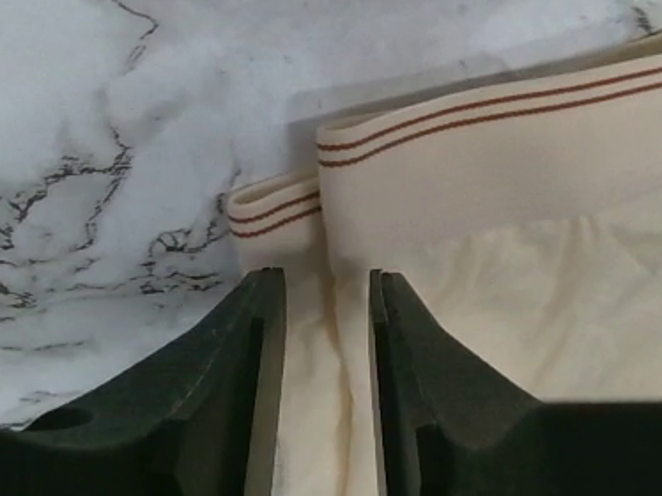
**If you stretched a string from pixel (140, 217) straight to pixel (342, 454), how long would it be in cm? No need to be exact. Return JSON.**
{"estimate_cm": 9}

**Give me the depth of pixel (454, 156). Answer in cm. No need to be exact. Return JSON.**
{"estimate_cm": 16}

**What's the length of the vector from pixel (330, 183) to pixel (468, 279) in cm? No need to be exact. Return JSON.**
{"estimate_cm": 5}

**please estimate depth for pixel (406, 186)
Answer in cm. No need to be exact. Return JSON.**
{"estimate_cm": 16}

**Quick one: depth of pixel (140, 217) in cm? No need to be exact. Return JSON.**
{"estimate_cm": 15}

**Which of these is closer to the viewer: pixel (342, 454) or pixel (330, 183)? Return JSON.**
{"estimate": "pixel (330, 183)"}

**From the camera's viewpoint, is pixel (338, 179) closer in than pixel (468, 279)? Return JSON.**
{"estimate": true}

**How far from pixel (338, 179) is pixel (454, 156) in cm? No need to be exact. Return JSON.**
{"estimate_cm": 3}

